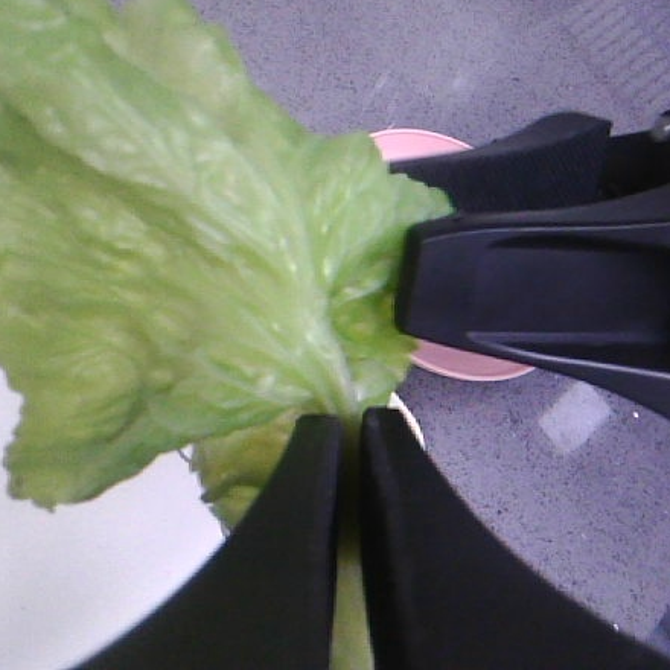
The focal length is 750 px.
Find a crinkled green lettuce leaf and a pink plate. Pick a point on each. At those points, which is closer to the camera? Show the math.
Crinkled green lettuce leaf: at (177, 258), depth ≈ 11.8 cm
Pink plate: at (398, 143), depth ≈ 54.3 cm
Compare the depths: 11.8 < 54.3
Closer: crinkled green lettuce leaf
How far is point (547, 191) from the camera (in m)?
0.186
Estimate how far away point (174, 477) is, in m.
0.382
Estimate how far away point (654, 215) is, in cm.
14.4
